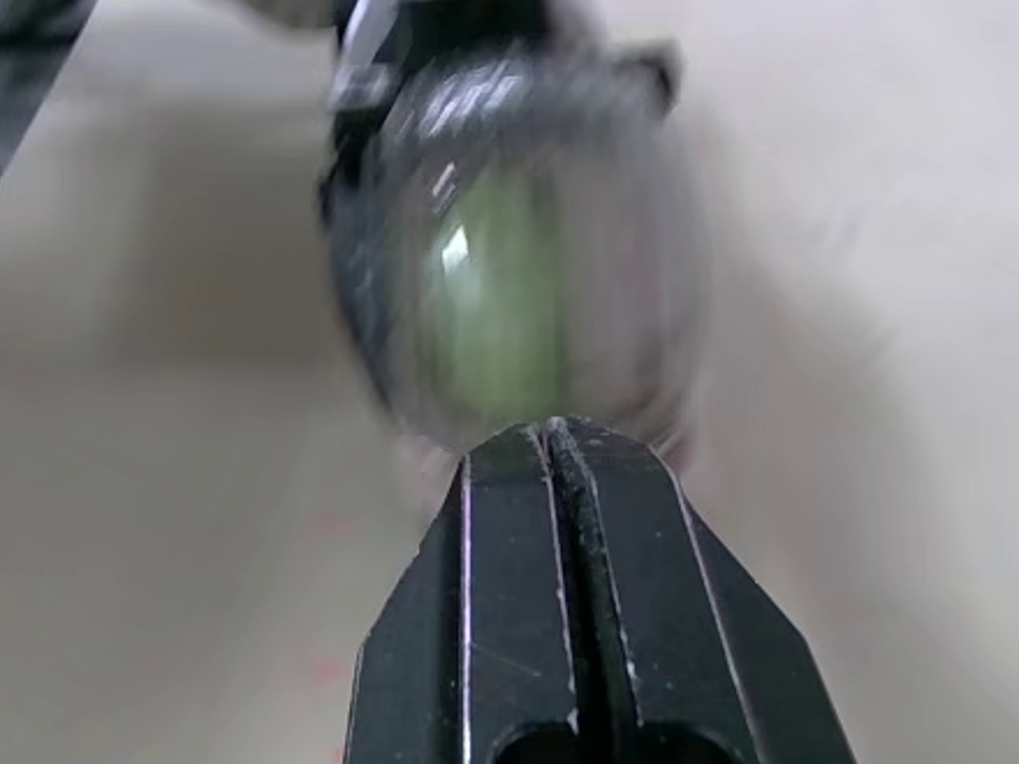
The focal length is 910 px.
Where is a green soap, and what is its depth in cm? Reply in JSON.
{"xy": [492, 329], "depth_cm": 12.3}
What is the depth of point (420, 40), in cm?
19.1
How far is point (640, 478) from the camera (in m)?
0.08
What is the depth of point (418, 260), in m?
0.13
